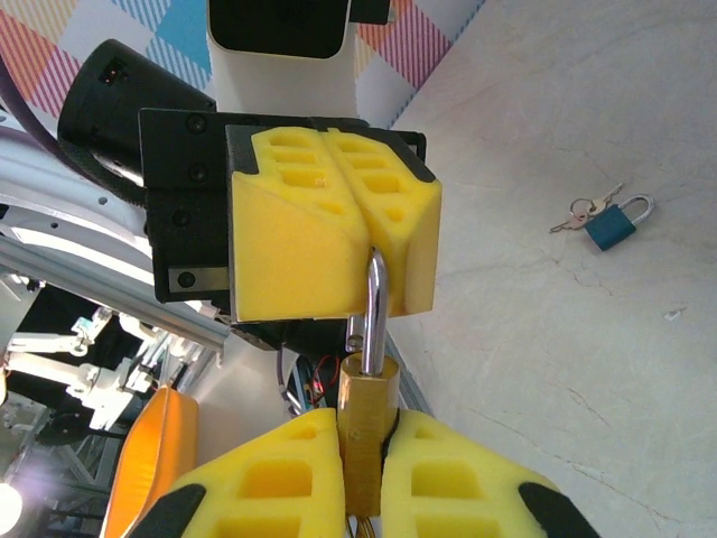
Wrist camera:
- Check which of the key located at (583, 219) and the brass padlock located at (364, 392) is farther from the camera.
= key
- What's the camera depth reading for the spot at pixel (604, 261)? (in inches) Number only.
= 11.5
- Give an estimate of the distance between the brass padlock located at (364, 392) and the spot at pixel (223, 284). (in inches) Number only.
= 3.8
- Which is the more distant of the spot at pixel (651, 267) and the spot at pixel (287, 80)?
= spot at pixel (651, 267)
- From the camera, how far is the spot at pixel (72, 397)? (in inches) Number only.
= 48.5
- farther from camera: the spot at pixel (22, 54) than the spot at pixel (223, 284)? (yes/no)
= yes
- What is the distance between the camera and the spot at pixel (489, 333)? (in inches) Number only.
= 13.5
